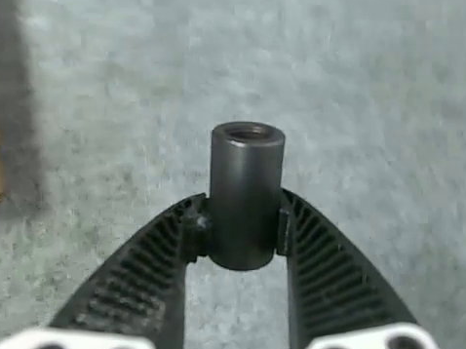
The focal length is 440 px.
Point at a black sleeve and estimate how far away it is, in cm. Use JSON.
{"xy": [247, 167], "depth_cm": 11.2}
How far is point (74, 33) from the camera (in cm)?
26.1
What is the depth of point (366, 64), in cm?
26.7
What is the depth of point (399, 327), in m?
0.082
